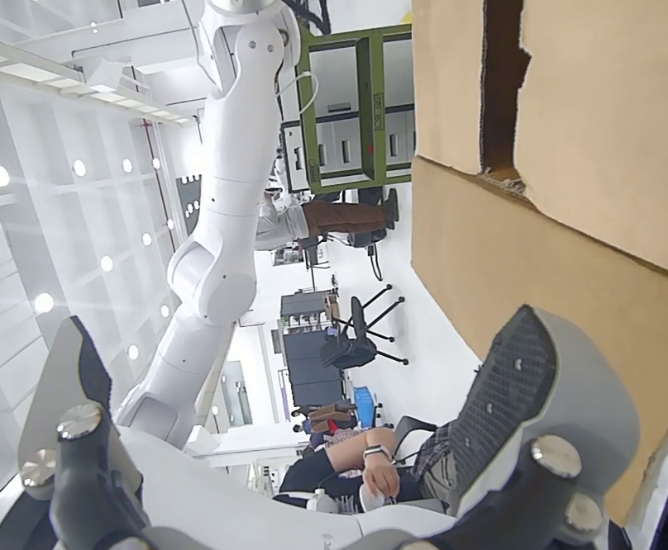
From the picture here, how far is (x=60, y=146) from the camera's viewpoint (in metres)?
4.530

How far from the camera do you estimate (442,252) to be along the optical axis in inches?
13.94

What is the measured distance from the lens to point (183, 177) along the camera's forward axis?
662.3 centimetres

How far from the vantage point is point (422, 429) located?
1229 millimetres

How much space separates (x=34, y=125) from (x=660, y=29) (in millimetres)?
5612

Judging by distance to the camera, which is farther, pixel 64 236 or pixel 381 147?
pixel 64 236

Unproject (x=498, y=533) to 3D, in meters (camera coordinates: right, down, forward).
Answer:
(0.026, 0.041, 0.061)

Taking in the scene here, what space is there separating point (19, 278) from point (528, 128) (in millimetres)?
5020

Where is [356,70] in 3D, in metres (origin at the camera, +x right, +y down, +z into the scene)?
(0.092, -0.914, 1.824)

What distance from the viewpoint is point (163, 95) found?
6.305 m

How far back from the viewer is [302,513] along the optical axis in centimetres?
45.0

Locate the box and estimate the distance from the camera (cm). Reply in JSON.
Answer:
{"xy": [603, 126], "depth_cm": 15.9}

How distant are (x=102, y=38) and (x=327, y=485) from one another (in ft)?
19.780

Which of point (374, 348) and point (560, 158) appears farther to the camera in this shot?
point (374, 348)

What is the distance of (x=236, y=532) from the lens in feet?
1.260

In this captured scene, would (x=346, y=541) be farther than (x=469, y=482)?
Yes

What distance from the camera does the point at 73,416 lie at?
78 millimetres

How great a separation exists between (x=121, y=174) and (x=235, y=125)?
6.161 m
